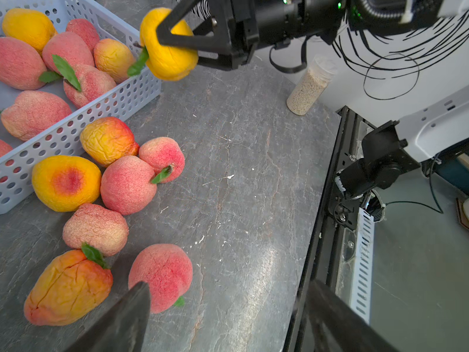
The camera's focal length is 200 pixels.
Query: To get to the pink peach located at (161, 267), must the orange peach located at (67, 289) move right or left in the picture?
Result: right
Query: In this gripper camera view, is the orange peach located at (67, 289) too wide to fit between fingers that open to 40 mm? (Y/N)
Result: Y
